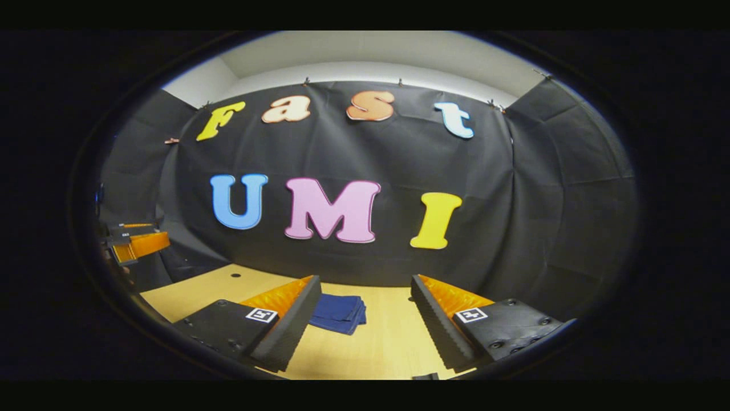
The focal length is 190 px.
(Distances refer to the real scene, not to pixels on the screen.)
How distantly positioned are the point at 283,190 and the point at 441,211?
2.277 ft

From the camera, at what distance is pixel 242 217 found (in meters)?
0.761

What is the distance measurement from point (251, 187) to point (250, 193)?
0.114 ft

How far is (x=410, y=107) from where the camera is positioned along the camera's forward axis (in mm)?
696

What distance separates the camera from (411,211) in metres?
0.732

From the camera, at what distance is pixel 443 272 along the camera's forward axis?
2.477 feet

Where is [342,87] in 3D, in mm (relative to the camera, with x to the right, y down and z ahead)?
(-116, -678, 694)

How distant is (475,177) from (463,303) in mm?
793

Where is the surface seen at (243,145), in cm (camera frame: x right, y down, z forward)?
(-63.8, -37.9, 73.5)

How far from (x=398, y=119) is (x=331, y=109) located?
1.017ft

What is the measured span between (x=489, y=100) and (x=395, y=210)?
0.966 meters

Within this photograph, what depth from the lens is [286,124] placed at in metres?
0.721

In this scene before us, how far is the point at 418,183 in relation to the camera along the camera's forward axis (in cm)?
72.1

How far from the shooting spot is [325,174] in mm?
728

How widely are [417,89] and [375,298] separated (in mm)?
1148

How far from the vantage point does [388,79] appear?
715mm

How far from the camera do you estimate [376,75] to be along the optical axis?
714 millimetres

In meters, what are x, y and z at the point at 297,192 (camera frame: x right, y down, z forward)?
(-0.292, -0.084, 0.735)
